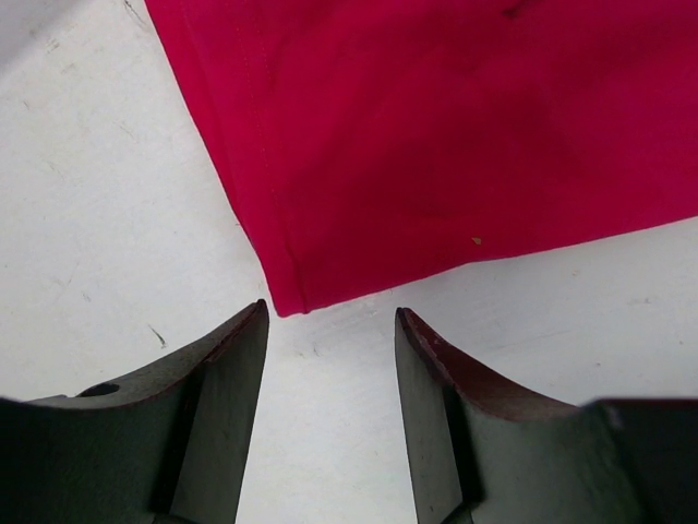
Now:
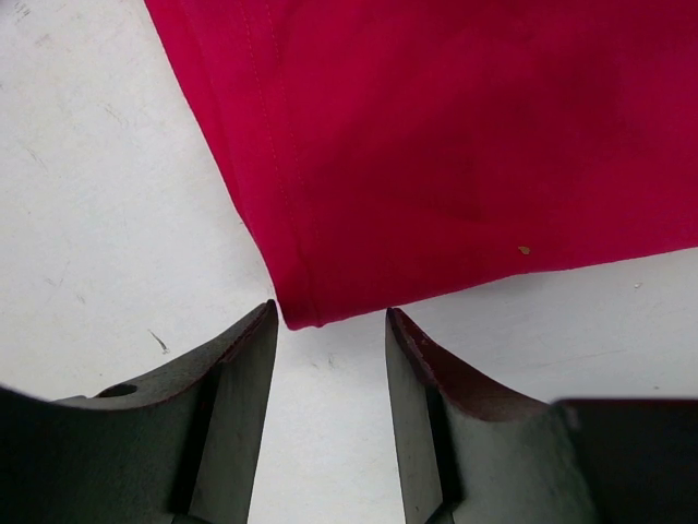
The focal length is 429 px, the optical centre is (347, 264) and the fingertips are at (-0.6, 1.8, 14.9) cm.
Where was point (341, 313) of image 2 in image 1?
[325, 301]
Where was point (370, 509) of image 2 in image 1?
[352, 495]
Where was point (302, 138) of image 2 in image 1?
[291, 149]
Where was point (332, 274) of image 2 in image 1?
[316, 265]
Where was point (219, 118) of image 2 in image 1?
[220, 134]
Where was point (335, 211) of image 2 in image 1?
[318, 210]
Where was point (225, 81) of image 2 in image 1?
[226, 102]
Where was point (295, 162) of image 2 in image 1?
[284, 169]
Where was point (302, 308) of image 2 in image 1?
[291, 297]
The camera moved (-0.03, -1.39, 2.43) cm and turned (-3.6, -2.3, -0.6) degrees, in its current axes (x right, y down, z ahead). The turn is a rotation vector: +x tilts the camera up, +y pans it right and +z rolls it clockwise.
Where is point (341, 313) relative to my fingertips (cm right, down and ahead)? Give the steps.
Match in image 1: (325, 301)
Lens distortion: small
Corrected for the turn = (325, 301) rotated by (3.6, 2.3, 0.6) degrees = (342, 274)
Disparity in y = 274 - 313 = -39 px
Pixels from centre = 274 - 264 = 10 px
Depth = (focal length * move down - pixels from centre * move ahead) / disparity = (429 * (-1.39) - 10 * 2.43) / (-39) = (-596.31 - 24.3) / (-39) = -620.61 / (-39) = 15.9 cm
Right of the camera = (x - centre x) * depth / focal length = (341 - 347) * 15.9 / 429 = -0.2 cm
Down from the camera = (y - centre y) * depth / focal length = (313 - 264) * 15.9 / 429 = 1.8 cm
Offset = (right, down, depth) - fingertips = (-0.2, 1.8, 15.9) - (-0.6, 1.8, 14.9) = (0.4, 0.0, 1.0) cm
Would closing now pinch that exact spot? maybe
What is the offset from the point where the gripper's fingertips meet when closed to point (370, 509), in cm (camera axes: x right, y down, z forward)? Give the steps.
Match in image 1: (352, 495)
Lens distortion: small
Corrected for the turn = (352, 495) rotated by (3.6, 2.3, 0.6) degrees = (367, 462)
Disparity in y = 462 - 509 = -47 px
Pixels from centre = 462 - 264 = 198 px
Depth = (focal length * move down - pixels from centre * move ahead) / disparity = (429 * (-1.39) - 198 * 2.43) / (-47) = (-596.31 - 481.14) / (-47) = -1077.45 / (-47) = 22.9 cm
Right of the camera ≈ 1.2 cm
Down from the camera ≈ 13.2 cm
Offset = (right, down, depth) - fingertips = (1.2, 13.2, 22.9) - (-0.6, 1.8, 14.9) = (1.8, 11.4, 8.0) cm
Would closing now pinch that exact spot? no
